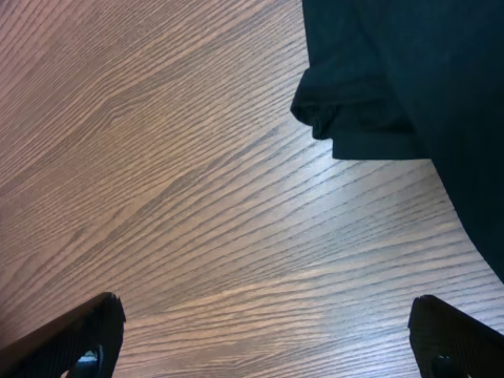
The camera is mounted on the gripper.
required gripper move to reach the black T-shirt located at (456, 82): 11 centimetres to the right; 4 centimetres up; 14 centimetres forward
